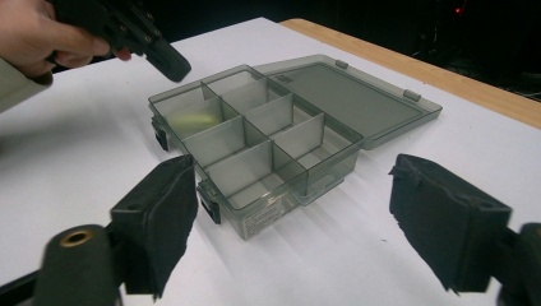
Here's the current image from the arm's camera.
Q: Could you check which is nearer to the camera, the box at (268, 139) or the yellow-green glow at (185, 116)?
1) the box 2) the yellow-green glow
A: 1)
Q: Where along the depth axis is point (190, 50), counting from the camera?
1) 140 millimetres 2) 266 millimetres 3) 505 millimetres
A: 3)
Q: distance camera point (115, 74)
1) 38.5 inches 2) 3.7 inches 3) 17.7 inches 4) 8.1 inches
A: 3)
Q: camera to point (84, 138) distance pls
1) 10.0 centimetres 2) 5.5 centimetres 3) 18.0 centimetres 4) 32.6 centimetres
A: 4)
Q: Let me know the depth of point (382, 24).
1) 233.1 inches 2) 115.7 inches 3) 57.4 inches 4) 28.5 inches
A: 3)
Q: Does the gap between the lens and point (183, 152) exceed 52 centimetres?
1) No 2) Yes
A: 1)
